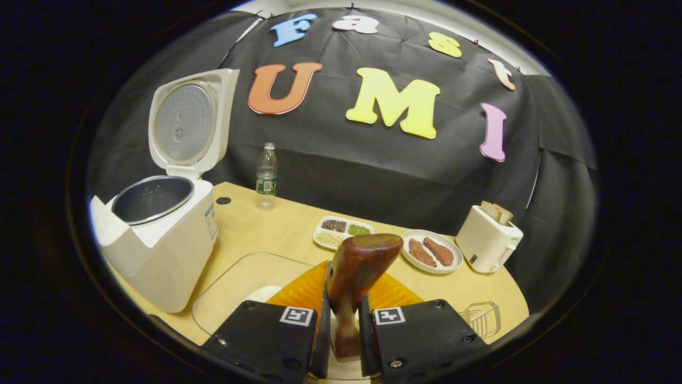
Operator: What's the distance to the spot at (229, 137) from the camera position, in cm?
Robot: 54.0
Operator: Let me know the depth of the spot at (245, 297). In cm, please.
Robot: 19.4
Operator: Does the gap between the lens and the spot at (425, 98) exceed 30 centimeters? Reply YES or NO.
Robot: YES
